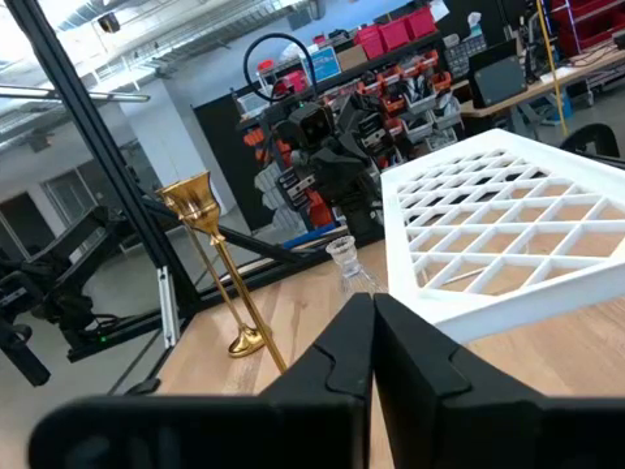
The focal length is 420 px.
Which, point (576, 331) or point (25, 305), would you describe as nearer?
point (576, 331)

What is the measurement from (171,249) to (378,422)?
1.778 feet

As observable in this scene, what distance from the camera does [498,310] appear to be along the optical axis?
15.8cm

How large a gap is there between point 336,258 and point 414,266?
284mm

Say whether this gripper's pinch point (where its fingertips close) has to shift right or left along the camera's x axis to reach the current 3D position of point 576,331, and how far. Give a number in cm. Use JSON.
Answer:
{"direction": "right", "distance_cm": 20.7}

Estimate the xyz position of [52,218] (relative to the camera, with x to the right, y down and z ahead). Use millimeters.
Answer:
(-2713, -169, 4465)

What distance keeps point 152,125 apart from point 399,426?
5093 mm

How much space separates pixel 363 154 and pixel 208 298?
428mm

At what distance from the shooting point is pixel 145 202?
2.448ft

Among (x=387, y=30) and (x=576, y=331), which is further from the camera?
(x=387, y=30)

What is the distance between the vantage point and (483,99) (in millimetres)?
2078

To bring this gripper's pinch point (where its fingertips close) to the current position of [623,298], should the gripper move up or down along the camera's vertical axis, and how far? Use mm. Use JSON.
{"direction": "down", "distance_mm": 37}

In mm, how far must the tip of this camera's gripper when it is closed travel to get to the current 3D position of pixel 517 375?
280

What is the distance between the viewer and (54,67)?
669 millimetres

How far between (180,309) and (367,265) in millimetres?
362

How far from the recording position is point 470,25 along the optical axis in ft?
12.159

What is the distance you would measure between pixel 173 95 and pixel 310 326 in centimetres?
465.8

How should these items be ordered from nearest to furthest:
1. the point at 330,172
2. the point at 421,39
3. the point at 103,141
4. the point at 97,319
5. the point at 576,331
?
the point at 576,331 → the point at 330,172 → the point at 103,141 → the point at 97,319 → the point at 421,39

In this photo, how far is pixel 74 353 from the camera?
0.832m

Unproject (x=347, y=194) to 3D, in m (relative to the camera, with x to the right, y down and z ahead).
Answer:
(0.062, -0.070, 0.741)

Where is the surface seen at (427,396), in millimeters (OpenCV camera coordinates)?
(17, 24, 61)

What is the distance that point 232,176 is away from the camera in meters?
4.273

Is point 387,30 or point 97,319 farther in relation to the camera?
point 387,30

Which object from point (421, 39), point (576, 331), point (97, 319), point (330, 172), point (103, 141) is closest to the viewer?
point (576, 331)

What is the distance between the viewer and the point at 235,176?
4.272 metres

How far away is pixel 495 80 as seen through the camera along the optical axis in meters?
2.042

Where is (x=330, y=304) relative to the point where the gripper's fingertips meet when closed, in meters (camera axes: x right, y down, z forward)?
(0.011, 0.080, 0.489)
